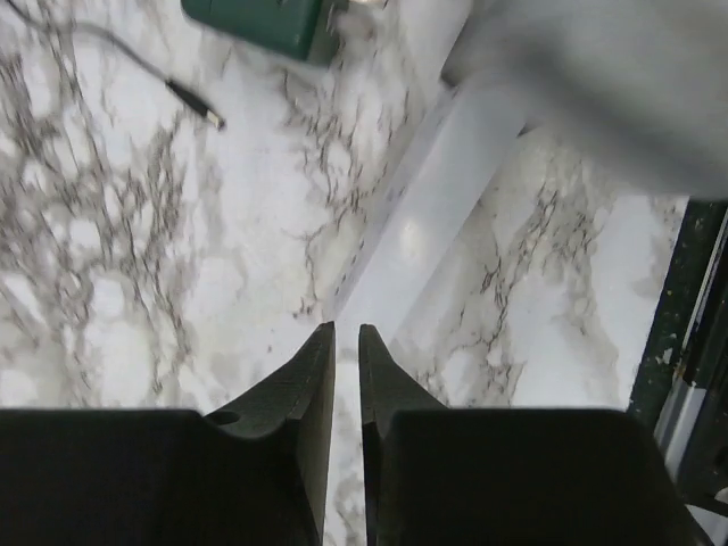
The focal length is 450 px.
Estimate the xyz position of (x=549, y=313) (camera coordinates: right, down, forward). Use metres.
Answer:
(0.111, 0.021, 0.272)

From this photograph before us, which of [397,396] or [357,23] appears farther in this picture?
[357,23]

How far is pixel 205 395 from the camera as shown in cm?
32.5

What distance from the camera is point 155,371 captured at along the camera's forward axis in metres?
0.322

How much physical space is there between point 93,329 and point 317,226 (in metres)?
0.184

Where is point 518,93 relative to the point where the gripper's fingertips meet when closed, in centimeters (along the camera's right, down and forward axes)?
(7.1, -9.7, 4.0)

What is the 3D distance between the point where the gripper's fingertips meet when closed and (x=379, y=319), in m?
0.093

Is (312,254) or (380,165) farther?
(312,254)

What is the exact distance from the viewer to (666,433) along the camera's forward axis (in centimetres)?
30.3

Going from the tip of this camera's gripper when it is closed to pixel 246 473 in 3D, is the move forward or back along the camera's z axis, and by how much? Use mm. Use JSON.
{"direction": "back", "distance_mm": 100}

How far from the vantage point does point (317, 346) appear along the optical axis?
0.120 meters

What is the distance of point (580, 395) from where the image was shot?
290mm

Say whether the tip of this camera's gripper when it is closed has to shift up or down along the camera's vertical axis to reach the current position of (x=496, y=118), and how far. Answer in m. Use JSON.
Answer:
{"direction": "up", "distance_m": 0.088}

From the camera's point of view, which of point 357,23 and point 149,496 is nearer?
point 149,496

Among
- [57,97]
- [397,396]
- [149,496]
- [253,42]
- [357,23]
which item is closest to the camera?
[149,496]

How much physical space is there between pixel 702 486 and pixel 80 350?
44.5 cm

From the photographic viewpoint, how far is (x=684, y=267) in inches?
10.15

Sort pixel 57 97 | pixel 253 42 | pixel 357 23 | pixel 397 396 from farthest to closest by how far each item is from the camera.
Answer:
1. pixel 57 97
2. pixel 357 23
3. pixel 253 42
4. pixel 397 396

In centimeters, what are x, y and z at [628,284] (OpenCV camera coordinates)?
(15.3, 0.4, 26.0)

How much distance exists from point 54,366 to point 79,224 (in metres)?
0.122

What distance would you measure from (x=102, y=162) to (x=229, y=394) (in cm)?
17.4

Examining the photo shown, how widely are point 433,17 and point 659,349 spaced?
9.74 inches

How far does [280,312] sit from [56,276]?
15.8 cm

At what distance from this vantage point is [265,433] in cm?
6.0

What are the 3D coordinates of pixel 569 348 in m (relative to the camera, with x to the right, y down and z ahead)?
(0.127, 0.044, 0.279)

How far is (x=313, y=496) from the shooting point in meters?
0.093

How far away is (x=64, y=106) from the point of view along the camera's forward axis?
258 mm
